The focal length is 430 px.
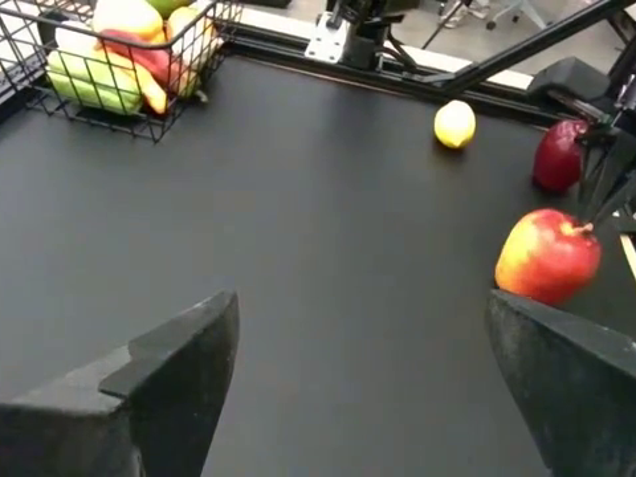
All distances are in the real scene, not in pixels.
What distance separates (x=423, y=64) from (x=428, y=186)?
1.022 feet

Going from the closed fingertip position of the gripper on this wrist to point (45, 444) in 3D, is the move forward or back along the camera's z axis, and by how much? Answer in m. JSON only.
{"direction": "back", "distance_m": 0.064}

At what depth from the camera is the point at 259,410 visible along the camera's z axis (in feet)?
0.988

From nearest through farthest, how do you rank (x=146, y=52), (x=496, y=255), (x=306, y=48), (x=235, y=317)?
(x=235, y=317), (x=496, y=255), (x=146, y=52), (x=306, y=48)

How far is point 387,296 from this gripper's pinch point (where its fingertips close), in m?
0.282

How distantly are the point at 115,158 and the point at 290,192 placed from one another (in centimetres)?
18.8

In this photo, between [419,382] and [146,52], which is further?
[146,52]

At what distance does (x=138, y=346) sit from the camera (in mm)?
76

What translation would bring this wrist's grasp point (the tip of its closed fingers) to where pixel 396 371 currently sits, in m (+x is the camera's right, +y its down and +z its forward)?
(0.051, 0.085, 0.227)

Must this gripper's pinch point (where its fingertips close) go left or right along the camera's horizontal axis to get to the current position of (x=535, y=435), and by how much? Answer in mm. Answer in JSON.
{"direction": "right", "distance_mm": 33}

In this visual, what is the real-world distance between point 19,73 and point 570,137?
640 millimetres

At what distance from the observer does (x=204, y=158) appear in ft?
1.560

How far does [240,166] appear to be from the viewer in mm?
476

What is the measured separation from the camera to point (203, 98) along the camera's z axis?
543mm

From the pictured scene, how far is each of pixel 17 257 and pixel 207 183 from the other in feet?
0.587

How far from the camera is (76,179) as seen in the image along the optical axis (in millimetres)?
426

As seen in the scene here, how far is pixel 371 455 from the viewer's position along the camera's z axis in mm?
291

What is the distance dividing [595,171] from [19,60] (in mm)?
599

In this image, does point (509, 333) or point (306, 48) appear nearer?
point (509, 333)

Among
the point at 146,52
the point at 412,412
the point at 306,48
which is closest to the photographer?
the point at 412,412

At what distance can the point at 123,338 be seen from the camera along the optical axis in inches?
12.68

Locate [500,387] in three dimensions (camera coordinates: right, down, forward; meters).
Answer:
(0.146, 0.120, 0.340)

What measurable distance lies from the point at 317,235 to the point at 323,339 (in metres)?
0.114

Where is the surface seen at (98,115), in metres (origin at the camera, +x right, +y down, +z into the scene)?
(-0.253, -0.141, 0.497)

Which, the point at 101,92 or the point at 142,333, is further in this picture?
the point at 101,92

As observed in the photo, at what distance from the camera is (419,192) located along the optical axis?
491mm

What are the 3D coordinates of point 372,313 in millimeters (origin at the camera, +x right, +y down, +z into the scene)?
(48, 65, 370)
